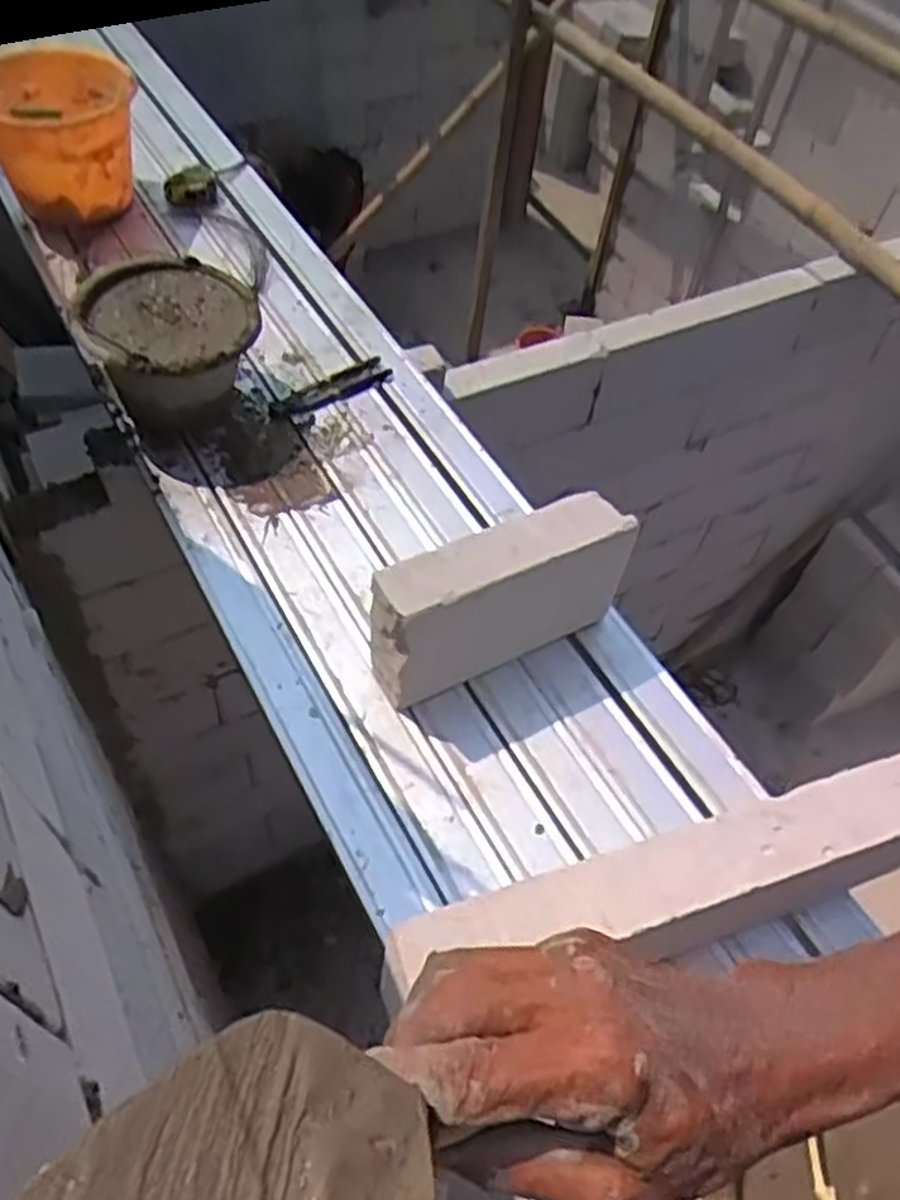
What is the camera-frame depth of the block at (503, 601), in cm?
107.2
